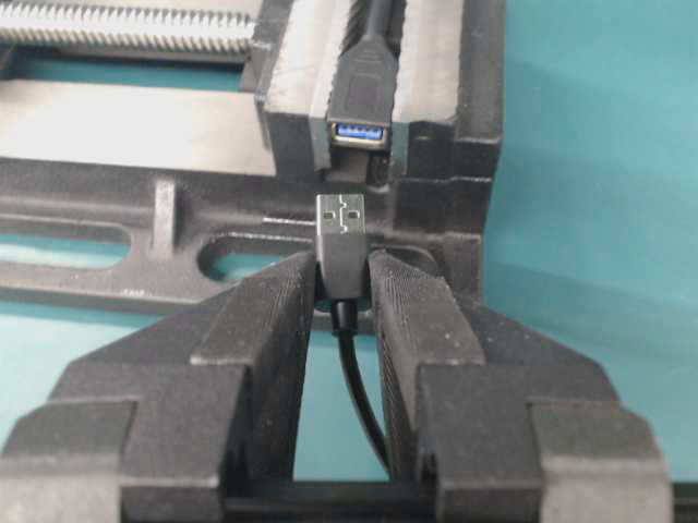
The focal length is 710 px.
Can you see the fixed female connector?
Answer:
yes
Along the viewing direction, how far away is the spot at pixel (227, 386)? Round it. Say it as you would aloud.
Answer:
eight centimetres
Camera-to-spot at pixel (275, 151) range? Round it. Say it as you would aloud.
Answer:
twenty centimetres
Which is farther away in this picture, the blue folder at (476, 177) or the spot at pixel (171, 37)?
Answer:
no blue folder in this image
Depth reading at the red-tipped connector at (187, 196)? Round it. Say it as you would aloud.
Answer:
no red-tipped connector in this image
